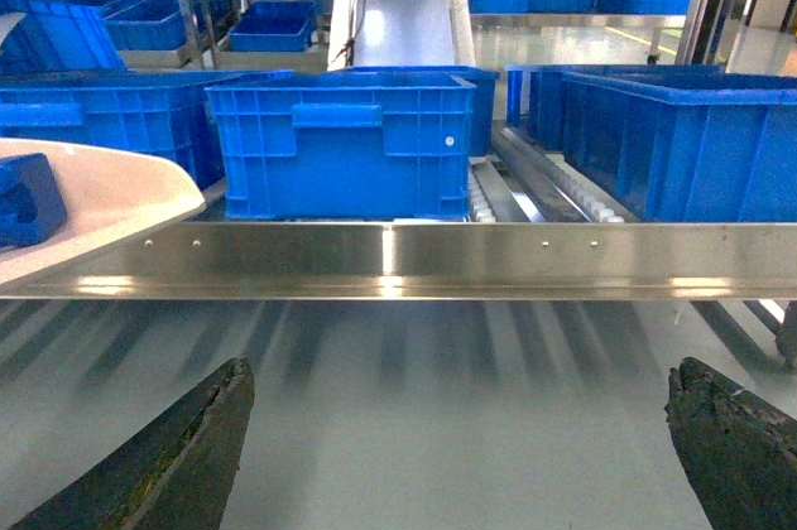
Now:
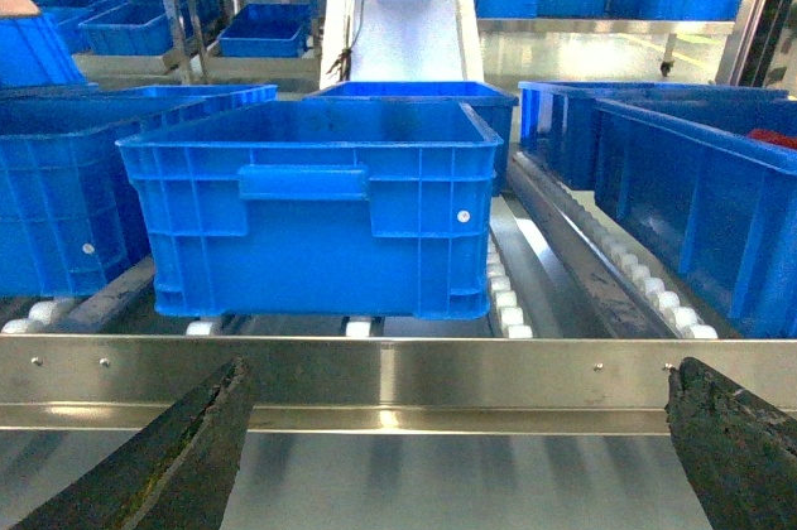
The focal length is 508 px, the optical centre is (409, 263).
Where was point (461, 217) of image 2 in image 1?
[448, 141]
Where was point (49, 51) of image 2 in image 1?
[98, 40]
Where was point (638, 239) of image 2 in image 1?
[591, 179]
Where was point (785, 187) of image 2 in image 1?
[671, 115]
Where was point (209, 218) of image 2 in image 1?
[268, 144]
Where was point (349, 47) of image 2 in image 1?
[352, 38]
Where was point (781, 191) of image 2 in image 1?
[670, 119]
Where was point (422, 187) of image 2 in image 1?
[420, 118]
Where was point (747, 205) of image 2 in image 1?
[651, 132]
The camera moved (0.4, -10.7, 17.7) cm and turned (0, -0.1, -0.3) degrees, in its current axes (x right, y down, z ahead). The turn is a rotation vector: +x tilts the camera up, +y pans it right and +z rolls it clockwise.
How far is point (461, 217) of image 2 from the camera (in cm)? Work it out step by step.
In image 1: (448, 141)
Lens distortion: small
Without the rotation = (448, 141) rotated by (0, 0.1, 0.3) degrees = (450, 141)
Shift in y = 141 − 217 = -76 px
Pixels from centre = 141 − 263 = -122 px
Depth = (focal length × move down − pixels from centre × move ahead) / shift = (508 × (-10.7) − (-122) × 17.7) / (-76) = (-5435.6 − (-2159.4)) / (-76) = -3276.2 / (-76) = 43.1 cm
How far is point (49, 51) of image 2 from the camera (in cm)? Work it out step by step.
In image 1: (98, 40)
Lens distortion: small
Without the rotation = (98, 40) rotated by (0, 0.1, 0.3) degrees = (100, 39)
Shift in x = 100 − 49 = 51 px
Pixels from centre = 100 − 409 = -309 px
Depth = (focal length × move right − pixels from centre × move ahead) / shift = (508 × 0.4 − (-309) × 17.7) / 51 = (203.2 − (-5469.3)) / 51 = 5672.5 / 51 = 111.2 cm
